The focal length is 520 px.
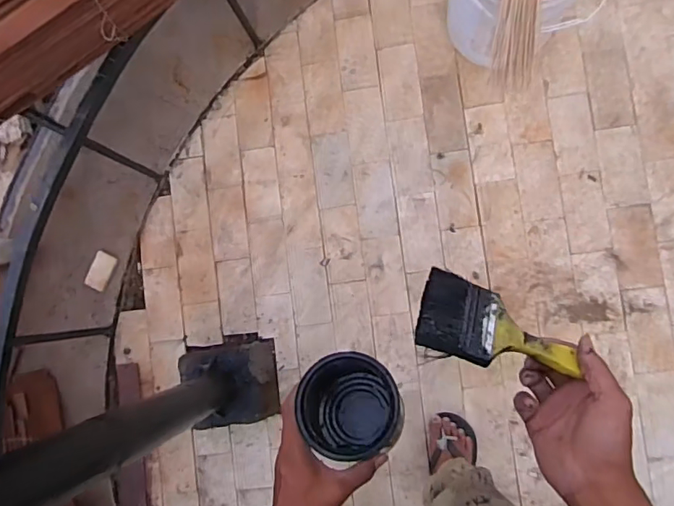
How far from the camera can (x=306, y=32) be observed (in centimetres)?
144.2

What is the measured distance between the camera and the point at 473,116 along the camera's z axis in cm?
136.8

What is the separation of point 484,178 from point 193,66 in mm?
846

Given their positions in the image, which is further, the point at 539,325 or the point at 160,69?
the point at 160,69

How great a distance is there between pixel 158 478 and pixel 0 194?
37.37 inches

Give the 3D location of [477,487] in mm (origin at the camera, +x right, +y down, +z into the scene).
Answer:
(227, 379, 842)

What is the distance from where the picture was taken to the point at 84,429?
705 mm

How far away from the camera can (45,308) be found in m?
1.437

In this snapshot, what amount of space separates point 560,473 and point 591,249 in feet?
3.252

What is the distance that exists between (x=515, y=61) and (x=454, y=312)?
27.76 inches

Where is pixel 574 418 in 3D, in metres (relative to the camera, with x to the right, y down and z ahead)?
(0.220, 0.153, 0.482)

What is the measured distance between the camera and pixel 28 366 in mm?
1406

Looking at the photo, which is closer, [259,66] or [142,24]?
[142,24]

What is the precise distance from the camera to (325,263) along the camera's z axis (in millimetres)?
1385

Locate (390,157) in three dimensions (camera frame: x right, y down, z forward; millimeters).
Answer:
(143, -254, 1384)

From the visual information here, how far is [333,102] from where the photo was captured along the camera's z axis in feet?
4.663

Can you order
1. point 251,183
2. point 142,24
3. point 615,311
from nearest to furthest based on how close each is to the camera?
point 142,24 < point 615,311 < point 251,183

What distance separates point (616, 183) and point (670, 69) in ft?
1.092

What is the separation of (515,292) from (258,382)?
0.682 metres

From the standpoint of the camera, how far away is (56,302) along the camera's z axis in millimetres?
1448

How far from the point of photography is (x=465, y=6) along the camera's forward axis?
1249mm

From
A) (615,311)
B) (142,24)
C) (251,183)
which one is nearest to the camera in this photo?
(142,24)
